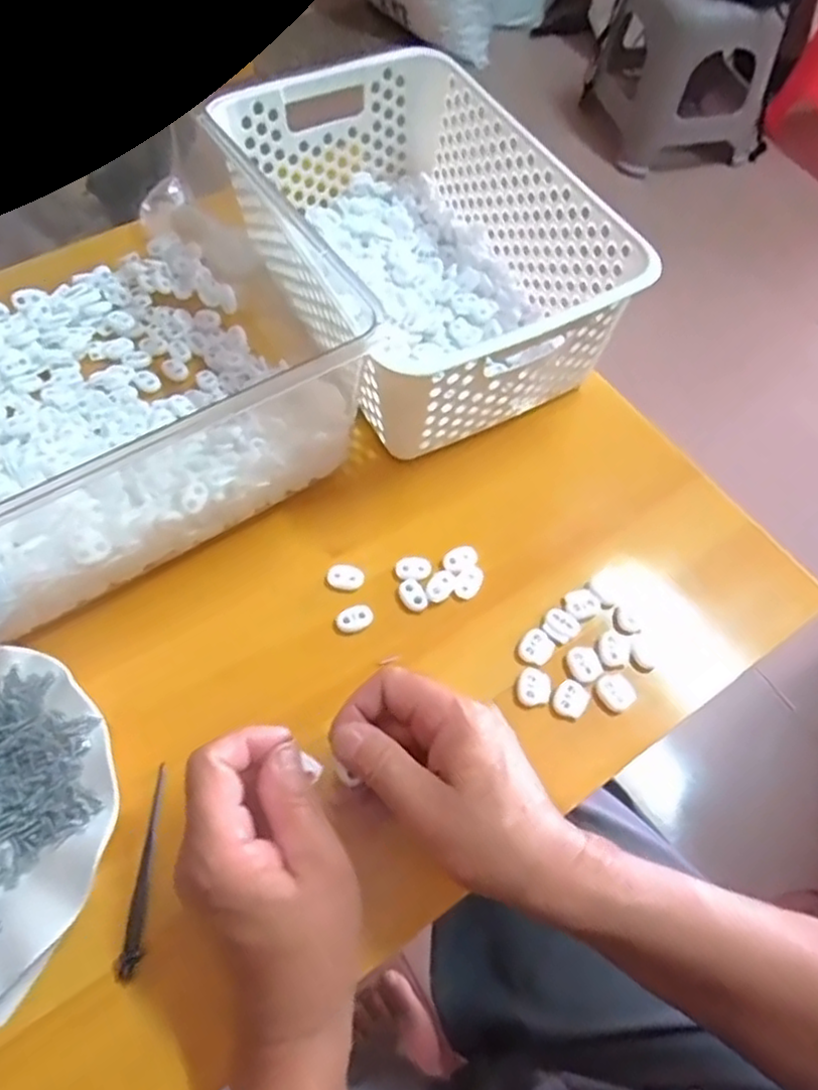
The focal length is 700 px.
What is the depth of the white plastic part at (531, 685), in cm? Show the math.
Edges: (529, 666), (529, 709)
Actual span: about 2.6 cm
Span in the image = 709 - 666 = 43 px
Distance from the camera = focal length * actual span / span in the image = 700 * 2.6 / 43 = 42.3 cm
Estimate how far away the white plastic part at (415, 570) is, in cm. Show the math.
Edges: (394, 568), (432, 568)
Actual span: about 2.5 cm
Span in the image = 432 - 394 = 38 px
Distance from the camera = focal length * actual span / span in the image = 700 * 2.5 / 38 = 46.1 cm
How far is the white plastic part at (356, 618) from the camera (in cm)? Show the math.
Edges: (334, 619), (374, 619)
Actual span: about 2.5 cm
Span in the image = 374 - 334 = 40 px
Distance from the camera = focal length * actual span / span in the image = 700 * 2.5 / 40 = 43.8 cm
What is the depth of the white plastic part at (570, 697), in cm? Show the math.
Edges: (581, 684), (559, 717)
Actual span: about 2.4 cm
Span in the image = sqrt((581 - 559)^2 + (717 - 684)^2) = 40 px
Distance from the camera = focal length * actual span / span in the image = 700 * 2.4 / 40 = 42.0 cm
